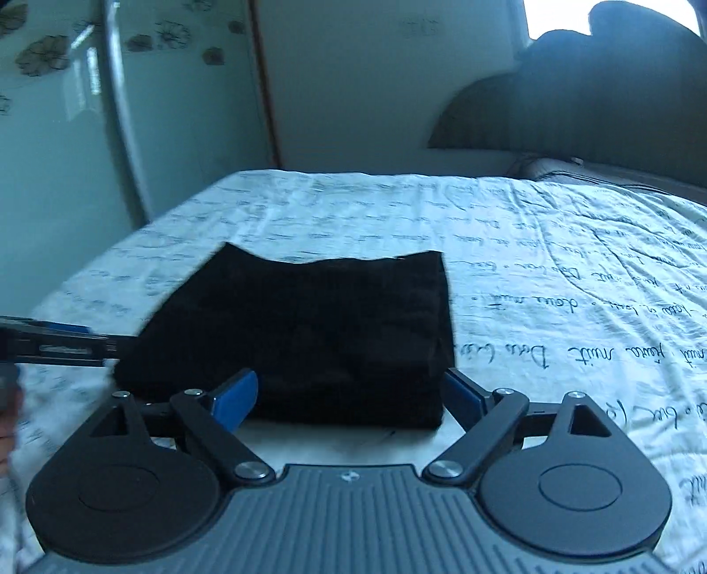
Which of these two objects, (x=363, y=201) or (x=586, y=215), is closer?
(x=586, y=215)

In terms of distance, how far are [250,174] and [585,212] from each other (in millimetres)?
723

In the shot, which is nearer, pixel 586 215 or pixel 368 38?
pixel 586 215

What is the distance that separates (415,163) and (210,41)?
1136mm

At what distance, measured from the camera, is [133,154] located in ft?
3.005

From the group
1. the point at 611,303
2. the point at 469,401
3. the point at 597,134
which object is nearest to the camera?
the point at 469,401

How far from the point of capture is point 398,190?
53.3 cm

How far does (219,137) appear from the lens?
1327mm

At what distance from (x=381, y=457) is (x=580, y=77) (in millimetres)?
1404

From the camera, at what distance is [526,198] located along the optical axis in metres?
0.447

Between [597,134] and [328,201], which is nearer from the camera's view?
[328,201]

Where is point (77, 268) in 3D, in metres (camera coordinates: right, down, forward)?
(-0.913, -0.092, 0.799)

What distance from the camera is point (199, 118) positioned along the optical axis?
117.9 cm

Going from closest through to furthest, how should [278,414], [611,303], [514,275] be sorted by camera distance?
[278,414], [611,303], [514,275]

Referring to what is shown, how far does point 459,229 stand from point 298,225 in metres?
0.219

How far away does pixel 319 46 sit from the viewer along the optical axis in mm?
1124

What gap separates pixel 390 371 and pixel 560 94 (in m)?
1.314

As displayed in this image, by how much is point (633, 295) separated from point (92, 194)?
4.360 feet

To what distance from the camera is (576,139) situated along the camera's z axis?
945mm

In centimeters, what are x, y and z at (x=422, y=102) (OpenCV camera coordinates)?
(27.5, -77.7, 113.1)

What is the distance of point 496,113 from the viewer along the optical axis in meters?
1.034

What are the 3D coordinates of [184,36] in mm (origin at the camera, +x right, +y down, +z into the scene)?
(-725, -1117, 939)

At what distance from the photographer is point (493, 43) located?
0.893m
